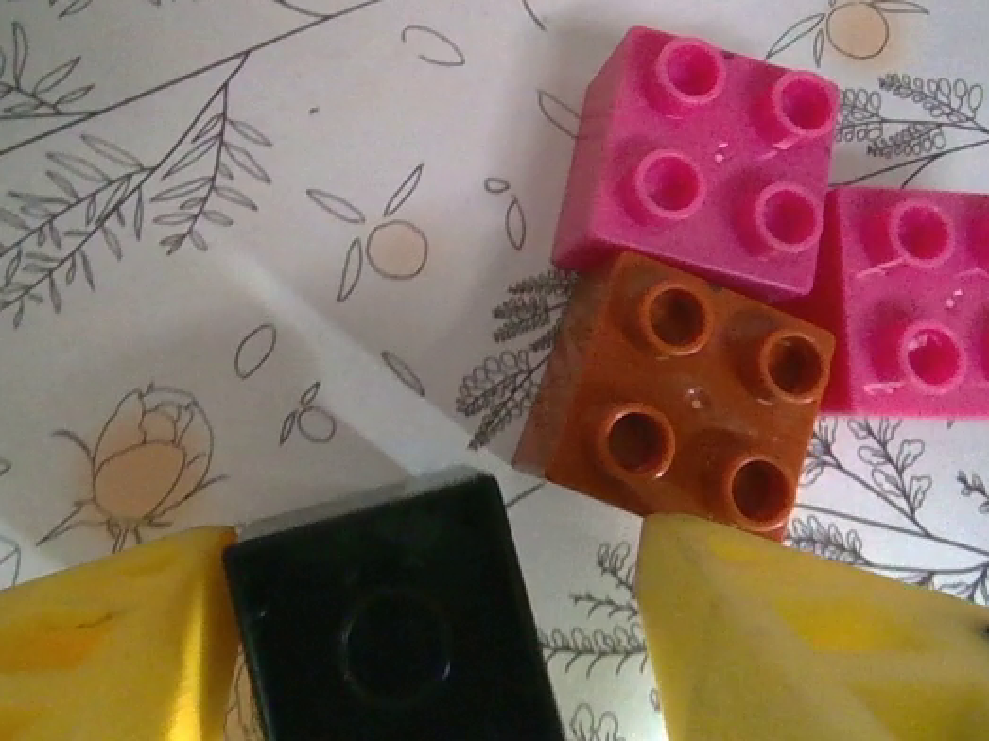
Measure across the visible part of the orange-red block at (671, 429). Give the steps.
Actual span ≈ 3.1 cm
Edges: (641, 515), (723, 287)
Apparent span = √((723 - 641)² + (515 - 287)²) = 242 px
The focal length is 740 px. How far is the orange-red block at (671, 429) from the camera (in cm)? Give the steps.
Depth = focal length × actual span / apparent span = 740 × 3.1 / 242 = 9.5 cm
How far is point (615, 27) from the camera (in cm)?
12.2
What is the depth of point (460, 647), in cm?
8.1
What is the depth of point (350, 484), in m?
0.105
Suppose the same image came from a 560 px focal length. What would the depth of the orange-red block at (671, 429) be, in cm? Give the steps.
Depth = focal length × actual span / apparent span = 560 × 3.1 / 242 = 7.2 cm
